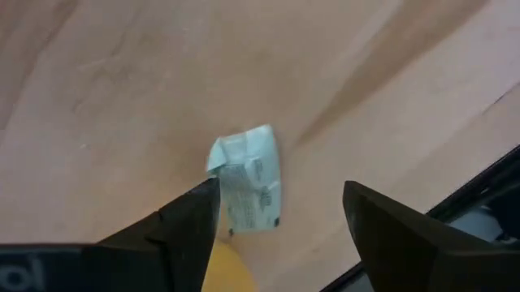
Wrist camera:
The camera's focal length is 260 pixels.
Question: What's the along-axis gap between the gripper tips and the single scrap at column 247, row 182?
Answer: 0.4 inches

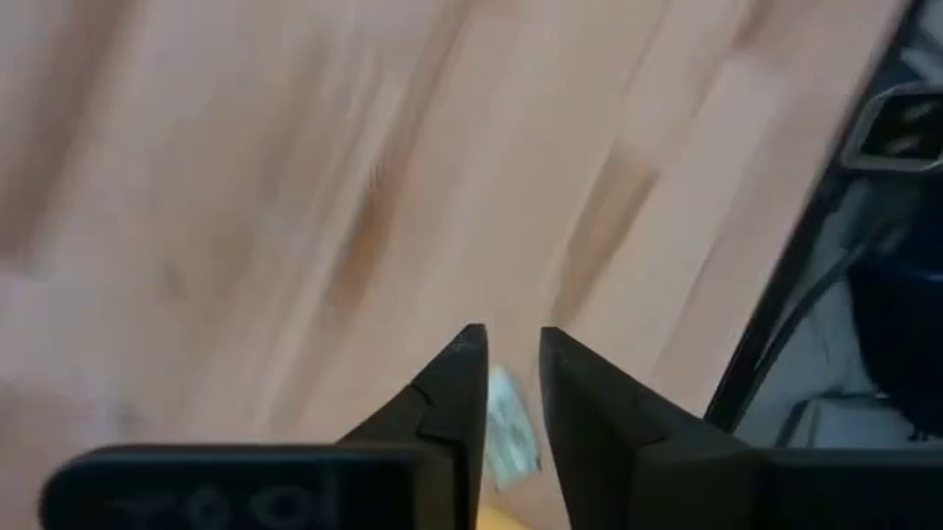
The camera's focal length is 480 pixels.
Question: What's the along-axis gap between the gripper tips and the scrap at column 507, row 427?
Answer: 3.6 inches

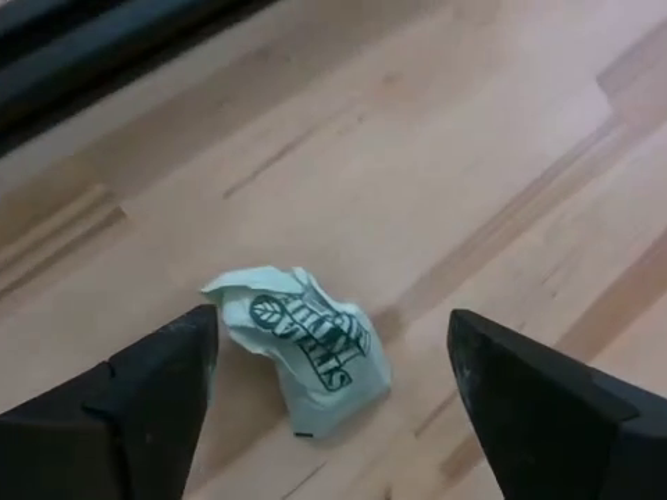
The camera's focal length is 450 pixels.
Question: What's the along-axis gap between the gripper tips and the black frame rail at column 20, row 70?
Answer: 0.6 inches

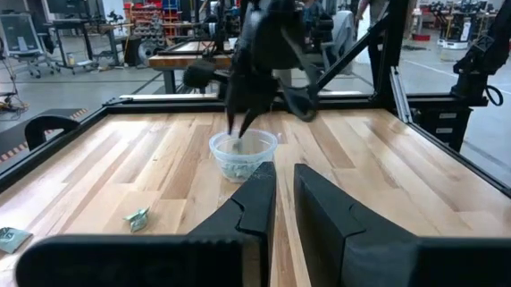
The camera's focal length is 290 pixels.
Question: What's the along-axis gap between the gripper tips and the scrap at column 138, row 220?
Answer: 8.1 inches

